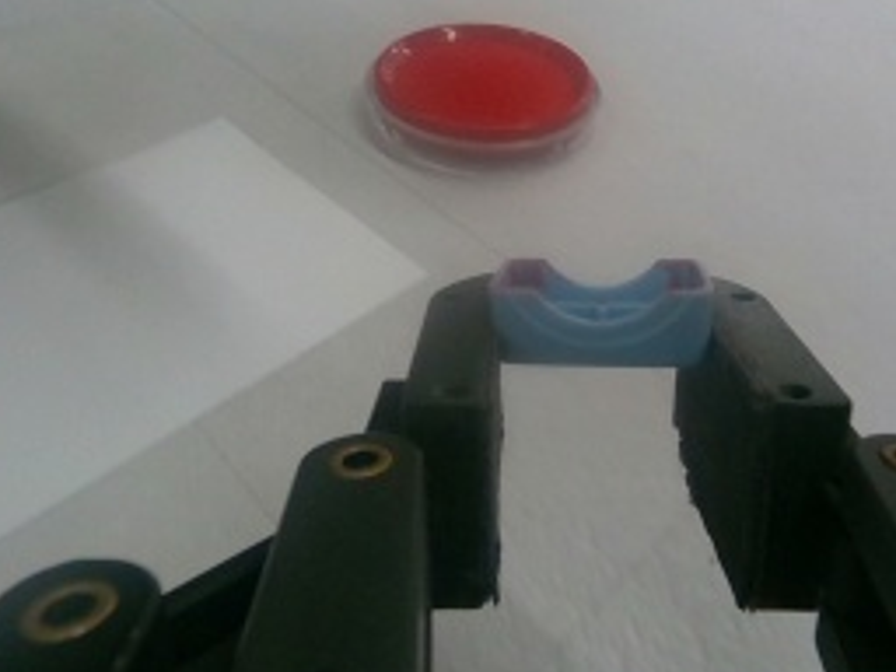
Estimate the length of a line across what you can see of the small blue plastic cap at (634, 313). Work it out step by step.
Physical size ≈ 2.3 cm
Edge pixels: (491, 313), (712, 313)
Apparent size = 712 - 491 = 221 px
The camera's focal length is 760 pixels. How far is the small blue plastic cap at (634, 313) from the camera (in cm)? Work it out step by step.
Distance = focal length · physical size / apparent size = 760 · 2.3 / 221 = 7.9 cm
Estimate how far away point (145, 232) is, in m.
0.212
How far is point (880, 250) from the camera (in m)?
0.233
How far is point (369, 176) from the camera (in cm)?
23.8
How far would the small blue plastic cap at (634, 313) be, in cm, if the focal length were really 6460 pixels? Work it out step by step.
Distance = focal length · physical size / apparent size = 6460 · 2.3 / 221 = 67.2 cm
